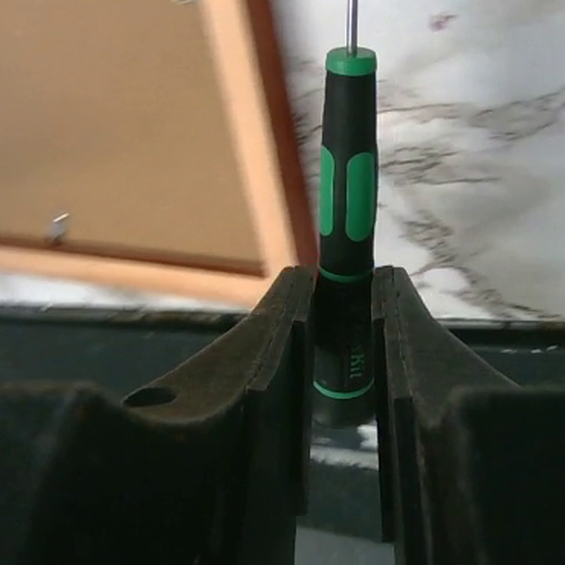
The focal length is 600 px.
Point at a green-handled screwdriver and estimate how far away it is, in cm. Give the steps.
Position in the image: (347, 187)
Edge pixels: (323, 129), (375, 130)
Size in pixels = sqrt((375 - 323)**2 + (130 - 129)**2) = 52 px
True size ~ 1.1 cm
Depth = focal length * true size / size in pixels = 600 * 1.1 / 52 = 12.7 cm
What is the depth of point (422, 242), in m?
0.21
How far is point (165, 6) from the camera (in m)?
0.20
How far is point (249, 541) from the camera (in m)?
0.07
